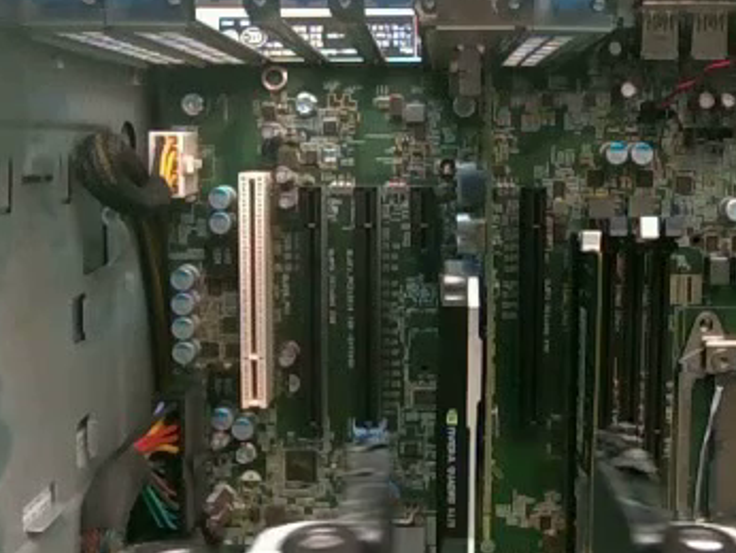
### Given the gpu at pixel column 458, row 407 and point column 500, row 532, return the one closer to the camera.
gpu at pixel column 458, row 407

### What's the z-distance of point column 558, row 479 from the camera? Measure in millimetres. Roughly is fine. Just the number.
324

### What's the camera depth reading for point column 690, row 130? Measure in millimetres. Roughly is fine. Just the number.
299

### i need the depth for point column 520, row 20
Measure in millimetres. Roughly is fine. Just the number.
197

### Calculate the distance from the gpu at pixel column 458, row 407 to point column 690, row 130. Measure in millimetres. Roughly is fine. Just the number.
139

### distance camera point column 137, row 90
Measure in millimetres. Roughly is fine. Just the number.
305

